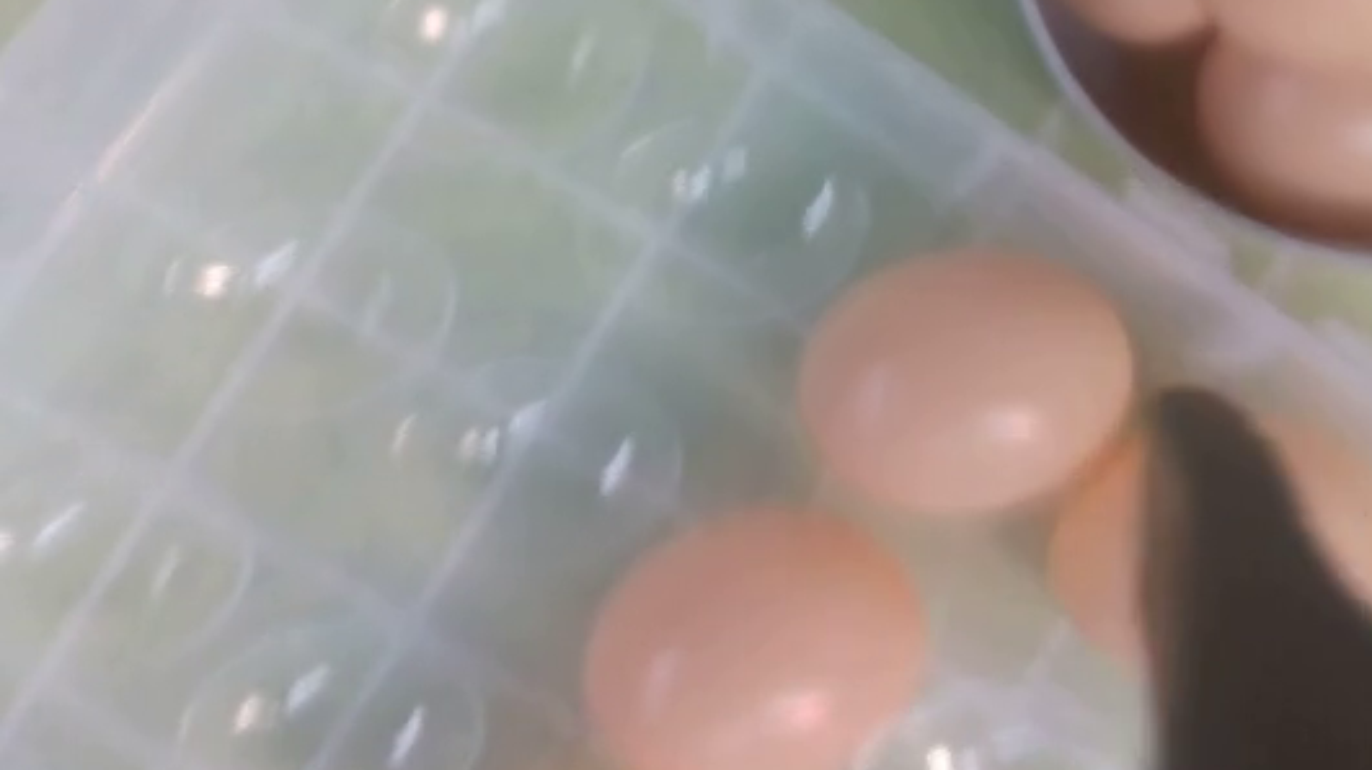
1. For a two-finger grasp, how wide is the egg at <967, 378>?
5.1cm.
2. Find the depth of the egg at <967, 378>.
23.0cm.
